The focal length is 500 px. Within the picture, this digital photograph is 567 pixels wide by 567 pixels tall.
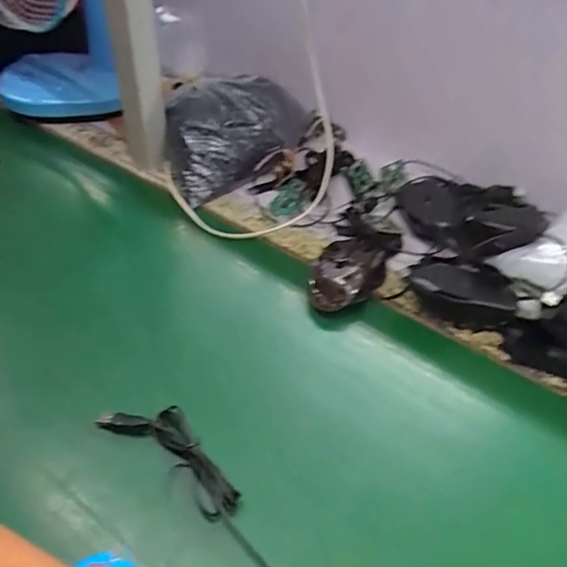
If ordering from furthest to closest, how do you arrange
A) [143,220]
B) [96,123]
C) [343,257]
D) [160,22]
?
1. [96,123]
2. [143,220]
3. [160,22]
4. [343,257]

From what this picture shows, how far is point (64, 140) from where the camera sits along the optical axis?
738 millimetres

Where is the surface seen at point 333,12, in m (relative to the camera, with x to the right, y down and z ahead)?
(0.068, -0.368, 0.675)

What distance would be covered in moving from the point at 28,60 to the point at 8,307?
1.334ft

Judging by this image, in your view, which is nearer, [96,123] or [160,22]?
[160,22]

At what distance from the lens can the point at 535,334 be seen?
0.511m

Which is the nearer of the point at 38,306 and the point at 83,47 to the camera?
the point at 38,306

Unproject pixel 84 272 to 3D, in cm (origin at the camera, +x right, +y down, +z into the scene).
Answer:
(-25.6, -1.5, 64.0)

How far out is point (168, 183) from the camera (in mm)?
656

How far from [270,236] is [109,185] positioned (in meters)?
0.259

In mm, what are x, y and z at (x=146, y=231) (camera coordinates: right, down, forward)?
(-179, -67, 646)

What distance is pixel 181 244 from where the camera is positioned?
0.611 meters

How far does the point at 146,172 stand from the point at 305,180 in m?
0.223

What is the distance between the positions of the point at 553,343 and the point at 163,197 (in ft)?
1.613

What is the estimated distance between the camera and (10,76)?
77.5 cm

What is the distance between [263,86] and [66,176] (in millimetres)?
308

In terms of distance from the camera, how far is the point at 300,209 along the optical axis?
62.6 cm

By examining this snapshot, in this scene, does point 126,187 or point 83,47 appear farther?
point 83,47

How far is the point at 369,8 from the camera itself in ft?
2.427

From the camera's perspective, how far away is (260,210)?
2.082 feet

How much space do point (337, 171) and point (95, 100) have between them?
1.242 ft

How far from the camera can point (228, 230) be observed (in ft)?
2.022

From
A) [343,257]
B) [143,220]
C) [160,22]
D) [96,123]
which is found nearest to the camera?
[343,257]
